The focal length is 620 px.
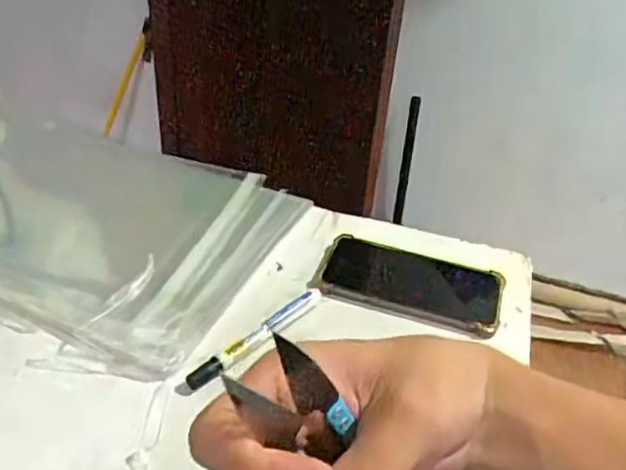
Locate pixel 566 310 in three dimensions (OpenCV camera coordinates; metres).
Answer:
(0.746, 0.223, 1.815)

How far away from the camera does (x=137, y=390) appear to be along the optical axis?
18.45 inches

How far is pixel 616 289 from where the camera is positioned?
1.777m

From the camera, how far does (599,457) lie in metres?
0.280

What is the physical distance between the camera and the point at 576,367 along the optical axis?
5.435ft

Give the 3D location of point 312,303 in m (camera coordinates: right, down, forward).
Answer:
(-0.001, 0.060, 0.533)

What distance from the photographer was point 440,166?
156.6 centimetres

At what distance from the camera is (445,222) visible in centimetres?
181.9

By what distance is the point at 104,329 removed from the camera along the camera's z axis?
0.507 metres

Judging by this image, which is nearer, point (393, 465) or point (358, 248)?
point (393, 465)

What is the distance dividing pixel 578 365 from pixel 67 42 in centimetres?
150.8

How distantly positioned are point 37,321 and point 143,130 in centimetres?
30.8

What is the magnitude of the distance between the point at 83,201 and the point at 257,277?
1.512 feet

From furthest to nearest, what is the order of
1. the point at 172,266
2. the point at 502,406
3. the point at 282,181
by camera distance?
1. the point at 172,266
2. the point at 282,181
3. the point at 502,406

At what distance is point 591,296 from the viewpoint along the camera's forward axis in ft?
5.858

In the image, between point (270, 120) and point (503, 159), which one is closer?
point (270, 120)

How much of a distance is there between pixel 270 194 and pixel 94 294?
20.8cm

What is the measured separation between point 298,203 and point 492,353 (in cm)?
41.2

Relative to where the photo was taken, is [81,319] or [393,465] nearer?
[393,465]

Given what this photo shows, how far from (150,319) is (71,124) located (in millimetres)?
378

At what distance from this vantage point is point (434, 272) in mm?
595

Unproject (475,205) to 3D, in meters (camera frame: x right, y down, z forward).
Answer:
(0.452, -0.083, 1.718)

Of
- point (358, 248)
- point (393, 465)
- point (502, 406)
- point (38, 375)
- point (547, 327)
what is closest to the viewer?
point (393, 465)
